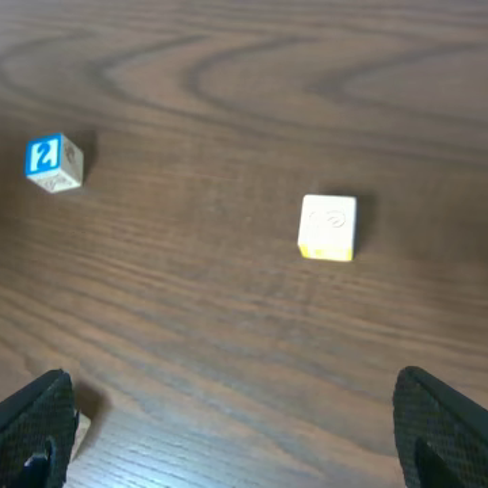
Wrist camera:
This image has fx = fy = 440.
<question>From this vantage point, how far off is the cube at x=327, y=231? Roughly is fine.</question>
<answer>25 cm.</answer>
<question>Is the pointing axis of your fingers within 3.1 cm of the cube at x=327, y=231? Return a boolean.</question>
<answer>False</answer>
